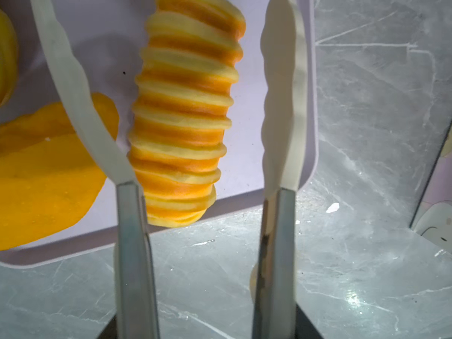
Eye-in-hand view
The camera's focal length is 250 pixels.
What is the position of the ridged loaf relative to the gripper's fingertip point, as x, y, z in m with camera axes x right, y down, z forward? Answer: (-0.015, -0.084, 0.055)
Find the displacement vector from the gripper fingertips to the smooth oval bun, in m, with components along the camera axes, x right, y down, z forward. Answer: (-0.101, -0.040, 0.041)
